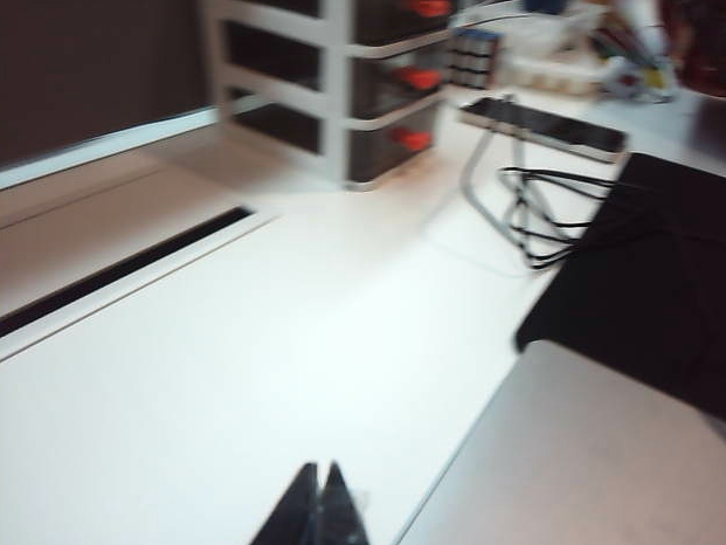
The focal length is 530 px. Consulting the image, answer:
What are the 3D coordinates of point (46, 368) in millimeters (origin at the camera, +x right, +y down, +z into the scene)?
(-144, 44, 246)

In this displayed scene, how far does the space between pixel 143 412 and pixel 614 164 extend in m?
0.468

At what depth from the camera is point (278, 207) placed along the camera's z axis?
15.15 inches

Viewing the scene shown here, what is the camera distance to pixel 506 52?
26.21 inches

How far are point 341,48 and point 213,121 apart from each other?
0.177m

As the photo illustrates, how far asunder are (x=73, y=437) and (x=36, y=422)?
1.8 centimetres

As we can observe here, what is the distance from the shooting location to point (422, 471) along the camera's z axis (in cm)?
21.7

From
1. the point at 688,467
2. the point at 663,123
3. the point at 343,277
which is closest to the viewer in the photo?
the point at 688,467

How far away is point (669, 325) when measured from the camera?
305mm

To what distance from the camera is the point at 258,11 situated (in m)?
0.377

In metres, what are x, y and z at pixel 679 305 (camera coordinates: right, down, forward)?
(0.194, 0.020, 0.323)

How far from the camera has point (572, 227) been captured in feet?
1.286

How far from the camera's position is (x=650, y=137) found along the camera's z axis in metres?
0.579

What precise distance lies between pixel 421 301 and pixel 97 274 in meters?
0.186

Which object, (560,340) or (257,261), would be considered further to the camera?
(257,261)

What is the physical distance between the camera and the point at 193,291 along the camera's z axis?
301 mm

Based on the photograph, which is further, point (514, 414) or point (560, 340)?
point (560, 340)

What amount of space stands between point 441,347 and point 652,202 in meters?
0.274

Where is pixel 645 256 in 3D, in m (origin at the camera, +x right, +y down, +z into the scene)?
(0.197, -0.011, 0.367)

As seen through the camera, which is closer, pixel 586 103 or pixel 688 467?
pixel 688 467

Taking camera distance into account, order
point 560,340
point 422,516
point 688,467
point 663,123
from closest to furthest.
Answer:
point 422,516, point 688,467, point 560,340, point 663,123

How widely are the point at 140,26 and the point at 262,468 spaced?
325mm

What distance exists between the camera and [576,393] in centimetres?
23.8
